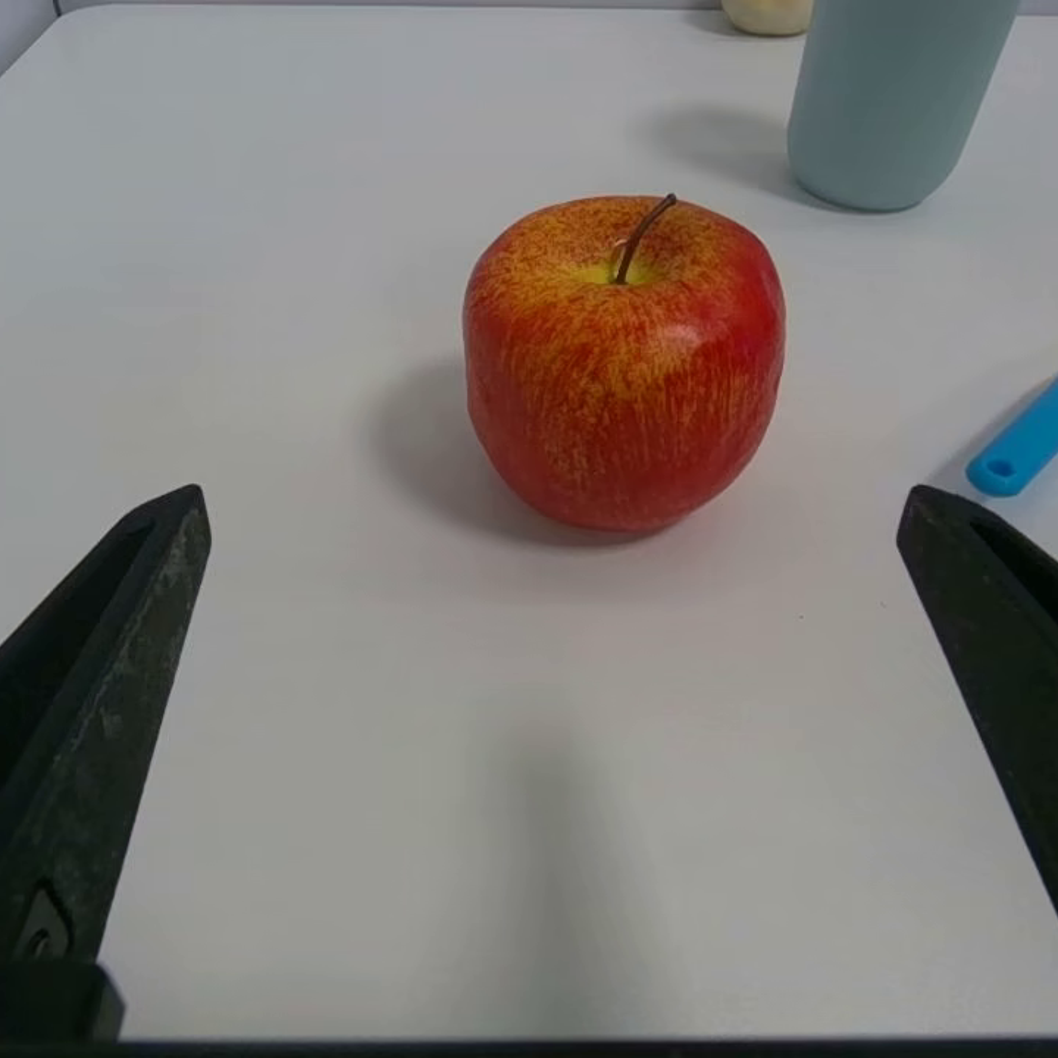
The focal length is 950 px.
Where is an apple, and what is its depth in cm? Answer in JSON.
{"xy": [623, 299], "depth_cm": 20.3}
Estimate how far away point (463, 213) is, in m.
0.374
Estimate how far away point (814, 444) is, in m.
0.272
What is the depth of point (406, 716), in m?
0.207
